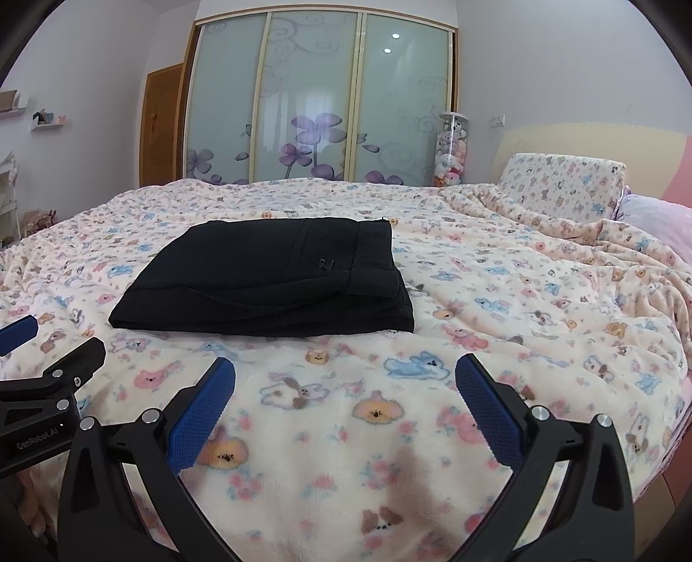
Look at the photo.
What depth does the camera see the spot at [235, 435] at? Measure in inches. approximately 4.6 in
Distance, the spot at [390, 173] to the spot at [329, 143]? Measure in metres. approximately 0.582 m
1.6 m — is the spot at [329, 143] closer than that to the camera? no
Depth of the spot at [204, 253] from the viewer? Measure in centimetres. approximately 29.1 cm
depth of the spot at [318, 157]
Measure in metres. approximately 2.091 m
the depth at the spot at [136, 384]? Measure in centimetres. approximately 13.3 cm
